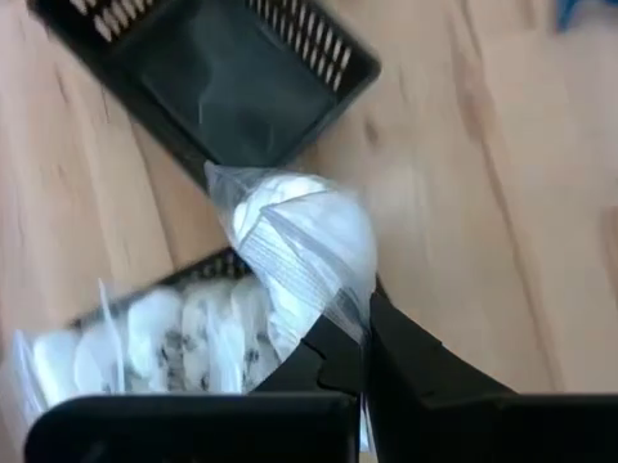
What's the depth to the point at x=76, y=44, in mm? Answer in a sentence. The distance from the camera to the point at x=76, y=44 is 224 millimetres.
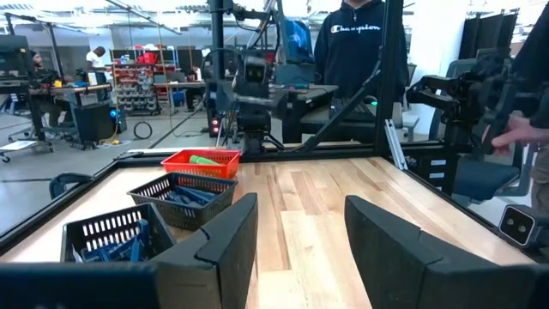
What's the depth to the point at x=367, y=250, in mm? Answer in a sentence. The distance from the camera to the point at x=367, y=250 is 85 millimetres.
